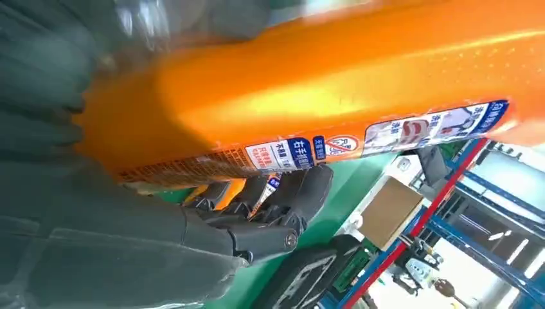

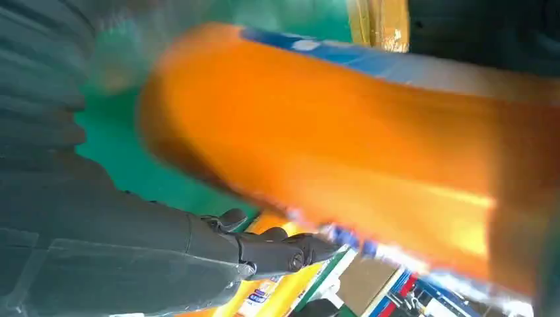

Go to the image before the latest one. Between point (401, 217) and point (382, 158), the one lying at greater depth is point (401, 217).
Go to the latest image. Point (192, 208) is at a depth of 0.296 m.
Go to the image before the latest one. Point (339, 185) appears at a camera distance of 0.604 m.
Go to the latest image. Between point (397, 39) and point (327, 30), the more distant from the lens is point (397, 39).
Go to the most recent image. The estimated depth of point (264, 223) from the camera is 0.352 m.
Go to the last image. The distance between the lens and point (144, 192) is 0.243 m.
